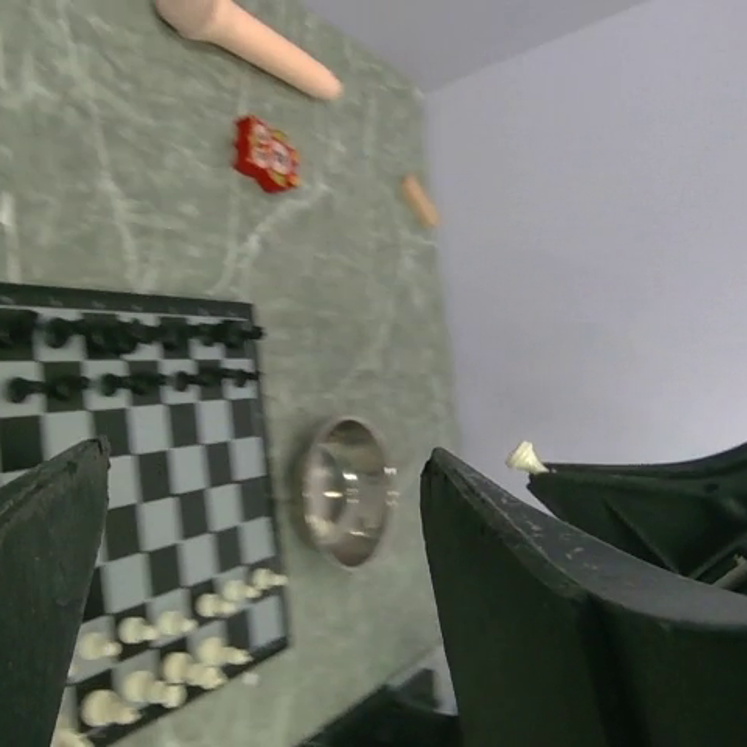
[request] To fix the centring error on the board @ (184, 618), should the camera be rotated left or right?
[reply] left
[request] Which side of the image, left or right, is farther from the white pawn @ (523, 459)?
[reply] left
